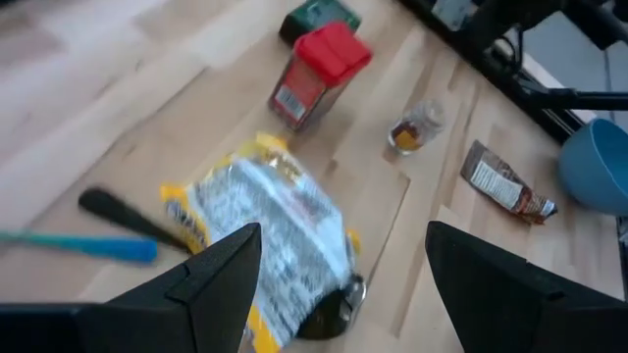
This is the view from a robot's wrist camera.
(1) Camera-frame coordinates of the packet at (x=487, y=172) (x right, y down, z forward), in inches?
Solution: 8.5, -0.4, 15.8
